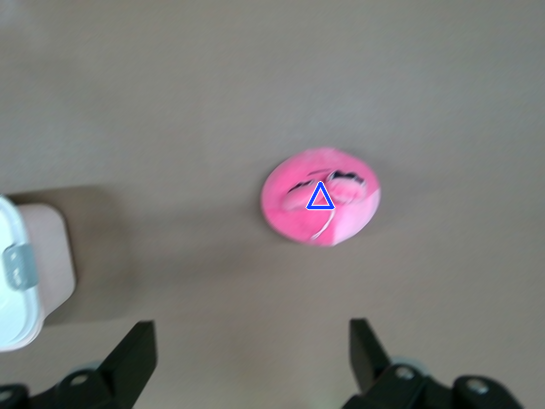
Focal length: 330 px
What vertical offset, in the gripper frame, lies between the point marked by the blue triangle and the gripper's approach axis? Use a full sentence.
The up/down move of the end effector in its own frame that lines it up with the point marked by the blue triangle is 42mm up.
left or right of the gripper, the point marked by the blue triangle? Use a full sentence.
The lateral correction needed for the point marked by the blue triangle is to the right.
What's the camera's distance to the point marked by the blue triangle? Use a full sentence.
From the viewpoint of this photo, the point marked by the blue triangle is 432mm away.
